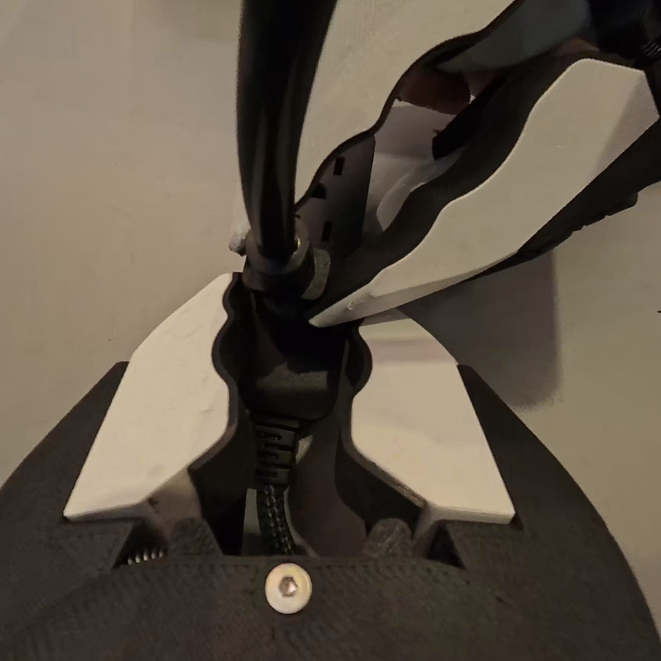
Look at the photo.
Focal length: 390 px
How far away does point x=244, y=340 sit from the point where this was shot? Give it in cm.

12.2 cm

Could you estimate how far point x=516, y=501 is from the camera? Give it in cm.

6.8 cm

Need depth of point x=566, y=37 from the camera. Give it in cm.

9.8 cm

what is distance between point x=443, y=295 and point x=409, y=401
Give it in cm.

9.8 cm

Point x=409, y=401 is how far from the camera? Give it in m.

0.085 m

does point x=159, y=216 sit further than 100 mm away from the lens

Yes

